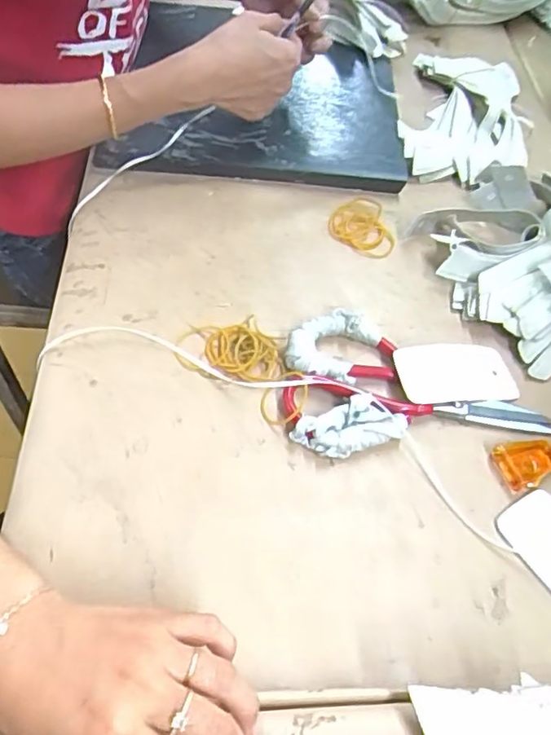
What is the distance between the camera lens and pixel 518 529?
1.353ft

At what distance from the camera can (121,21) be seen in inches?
20.78

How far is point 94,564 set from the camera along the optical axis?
0.373 m

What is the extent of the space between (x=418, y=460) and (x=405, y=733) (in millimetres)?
182

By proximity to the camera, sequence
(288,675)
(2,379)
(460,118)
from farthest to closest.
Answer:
(2,379), (460,118), (288,675)

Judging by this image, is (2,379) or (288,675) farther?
(2,379)

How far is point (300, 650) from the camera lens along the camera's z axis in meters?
0.355

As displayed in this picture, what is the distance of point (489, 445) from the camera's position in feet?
1.461

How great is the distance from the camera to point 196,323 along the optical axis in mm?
485

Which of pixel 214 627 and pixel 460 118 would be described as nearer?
pixel 214 627

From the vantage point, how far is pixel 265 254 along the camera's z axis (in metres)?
0.531

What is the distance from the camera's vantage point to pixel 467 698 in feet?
0.988

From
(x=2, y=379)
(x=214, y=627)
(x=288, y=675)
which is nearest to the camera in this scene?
(x=214, y=627)

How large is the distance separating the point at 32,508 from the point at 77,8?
0.417 meters

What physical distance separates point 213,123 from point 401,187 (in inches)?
7.92

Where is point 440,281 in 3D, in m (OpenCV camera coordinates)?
(0.150, -0.078, 0.532)

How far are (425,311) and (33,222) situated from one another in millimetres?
419

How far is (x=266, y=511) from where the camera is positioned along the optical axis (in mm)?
403

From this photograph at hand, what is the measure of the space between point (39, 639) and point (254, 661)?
0.135 meters

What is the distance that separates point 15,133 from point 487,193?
1.456 ft

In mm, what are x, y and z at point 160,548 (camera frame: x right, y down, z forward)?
(-75, 118, 381)

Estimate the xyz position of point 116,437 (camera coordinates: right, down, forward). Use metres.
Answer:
(-0.115, 0.050, 0.422)

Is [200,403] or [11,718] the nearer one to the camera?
[11,718]
